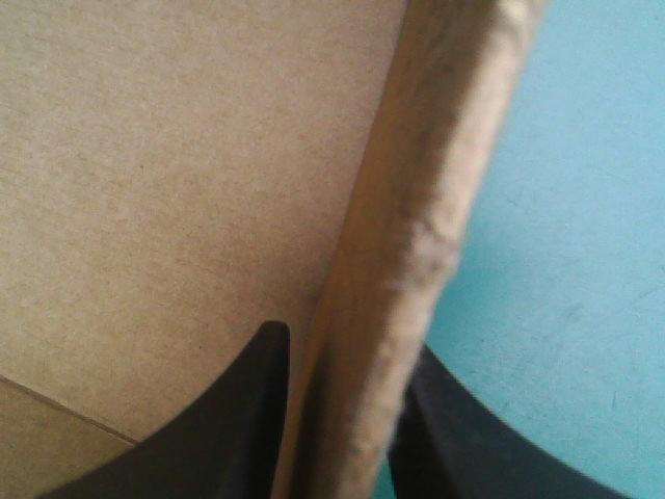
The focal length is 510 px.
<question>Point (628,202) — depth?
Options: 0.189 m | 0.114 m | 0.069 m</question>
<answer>0.189 m</answer>
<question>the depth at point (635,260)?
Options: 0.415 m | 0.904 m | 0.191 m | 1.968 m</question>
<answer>0.191 m</answer>
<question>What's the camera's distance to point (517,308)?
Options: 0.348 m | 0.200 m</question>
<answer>0.200 m</answer>
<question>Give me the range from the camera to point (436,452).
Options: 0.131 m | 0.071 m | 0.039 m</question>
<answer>0.071 m</answer>
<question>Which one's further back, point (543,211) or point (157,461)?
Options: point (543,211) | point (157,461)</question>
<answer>point (543,211)</answer>
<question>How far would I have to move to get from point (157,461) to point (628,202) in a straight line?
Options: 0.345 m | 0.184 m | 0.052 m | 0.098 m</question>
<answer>0.184 m</answer>
